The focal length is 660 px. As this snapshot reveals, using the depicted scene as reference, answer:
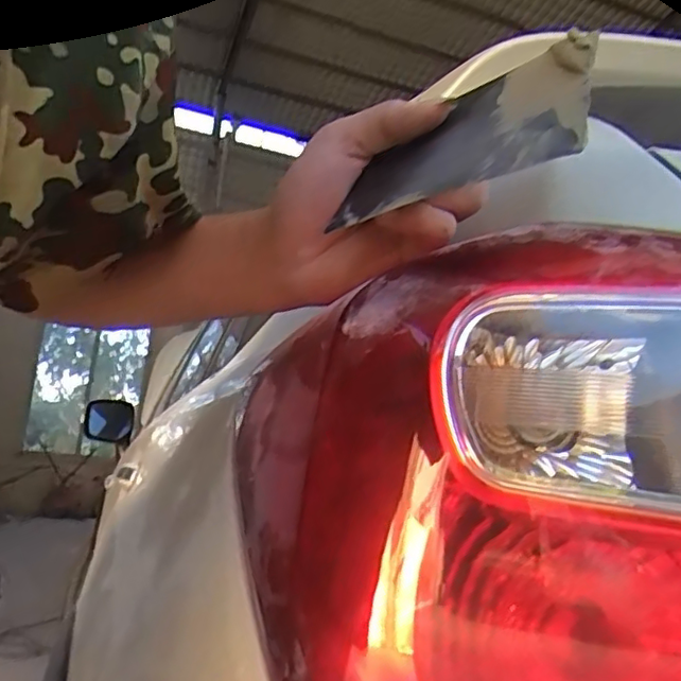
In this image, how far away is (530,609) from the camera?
0.885 ft

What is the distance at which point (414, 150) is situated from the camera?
1.017 feet

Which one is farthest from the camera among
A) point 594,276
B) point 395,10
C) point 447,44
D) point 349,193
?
point 395,10

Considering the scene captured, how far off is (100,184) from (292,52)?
1.982 m

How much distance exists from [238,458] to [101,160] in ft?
0.558

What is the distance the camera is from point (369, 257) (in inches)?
13.26

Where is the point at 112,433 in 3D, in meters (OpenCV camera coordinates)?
(-0.857, 0.350, 2.483)

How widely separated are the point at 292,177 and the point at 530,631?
0.240m

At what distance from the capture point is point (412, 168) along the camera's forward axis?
0.302 meters

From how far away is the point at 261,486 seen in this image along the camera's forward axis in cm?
33.1

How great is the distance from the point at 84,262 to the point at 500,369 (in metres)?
0.214

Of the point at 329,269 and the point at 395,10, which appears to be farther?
the point at 395,10

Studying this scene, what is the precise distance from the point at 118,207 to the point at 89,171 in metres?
0.023

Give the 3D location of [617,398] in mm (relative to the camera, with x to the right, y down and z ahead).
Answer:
(123, 26, 293)

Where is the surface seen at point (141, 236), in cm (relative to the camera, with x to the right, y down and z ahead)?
(-10.4, -5.5, 34.6)

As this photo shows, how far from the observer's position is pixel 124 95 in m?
0.291

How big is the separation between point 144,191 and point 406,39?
1.286m

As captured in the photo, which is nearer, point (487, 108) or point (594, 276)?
point (594, 276)

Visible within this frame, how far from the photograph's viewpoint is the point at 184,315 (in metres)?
0.410

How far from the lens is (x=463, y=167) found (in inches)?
10.95

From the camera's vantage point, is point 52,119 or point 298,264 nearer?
point 52,119

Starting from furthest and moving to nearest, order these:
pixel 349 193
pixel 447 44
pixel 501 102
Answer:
1. pixel 447 44
2. pixel 349 193
3. pixel 501 102

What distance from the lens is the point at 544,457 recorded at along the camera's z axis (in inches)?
11.52
